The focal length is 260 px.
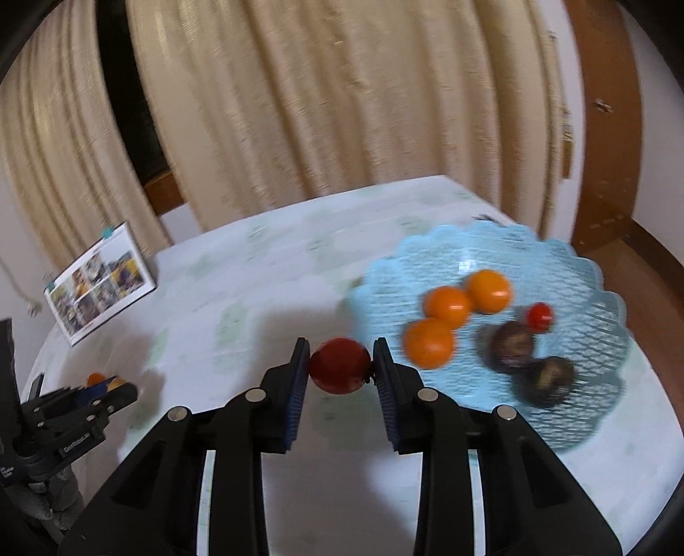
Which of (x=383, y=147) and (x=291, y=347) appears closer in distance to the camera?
(x=291, y=347)

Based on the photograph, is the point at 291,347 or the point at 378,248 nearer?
the point at 291,347

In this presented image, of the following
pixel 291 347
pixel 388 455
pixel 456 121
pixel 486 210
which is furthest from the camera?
pixel 456 121

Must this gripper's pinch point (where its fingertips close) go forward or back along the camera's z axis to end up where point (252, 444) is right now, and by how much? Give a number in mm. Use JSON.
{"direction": "back", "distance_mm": 73}

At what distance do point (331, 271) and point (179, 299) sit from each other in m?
0.242

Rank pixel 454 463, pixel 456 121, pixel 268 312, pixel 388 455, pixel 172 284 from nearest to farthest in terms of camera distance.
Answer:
pixel 454 463 → pixel 388 455 → pixel 268 312 → pixel 172 284 → pixel 456 121

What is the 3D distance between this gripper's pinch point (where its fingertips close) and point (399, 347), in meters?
0.077

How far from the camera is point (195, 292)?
0.356 metres

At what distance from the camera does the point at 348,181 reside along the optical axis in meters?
0.717

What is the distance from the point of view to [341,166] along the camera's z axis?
0.696m

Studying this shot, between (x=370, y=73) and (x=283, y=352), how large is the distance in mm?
587

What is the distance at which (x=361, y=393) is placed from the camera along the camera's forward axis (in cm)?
18.5

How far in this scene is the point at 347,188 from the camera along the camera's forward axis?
2.427 ft

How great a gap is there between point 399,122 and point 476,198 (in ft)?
1.293

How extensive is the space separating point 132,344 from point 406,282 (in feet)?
1.263

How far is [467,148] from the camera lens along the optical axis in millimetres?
628

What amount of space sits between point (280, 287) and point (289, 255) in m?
0.067

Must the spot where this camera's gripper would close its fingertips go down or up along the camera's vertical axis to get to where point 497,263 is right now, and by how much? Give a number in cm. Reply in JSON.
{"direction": "up", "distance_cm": 5.3}

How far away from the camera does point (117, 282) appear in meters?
0.370

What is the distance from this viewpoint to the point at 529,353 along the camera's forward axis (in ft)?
0.478

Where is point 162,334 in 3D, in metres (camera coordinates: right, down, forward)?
(-0.241, 0.073, 0.296)

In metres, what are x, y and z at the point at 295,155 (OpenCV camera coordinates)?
(-0.119, -0.341, 0.656)

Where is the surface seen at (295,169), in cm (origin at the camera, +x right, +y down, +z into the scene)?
(-12.2, -30.9, 68.1)

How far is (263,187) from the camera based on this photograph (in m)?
0.585

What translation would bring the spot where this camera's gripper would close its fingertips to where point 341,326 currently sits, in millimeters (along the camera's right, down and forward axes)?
(1, 6, 115)

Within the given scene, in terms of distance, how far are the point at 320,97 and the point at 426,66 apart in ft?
0.973

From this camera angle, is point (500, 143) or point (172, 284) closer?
point (172, 284)
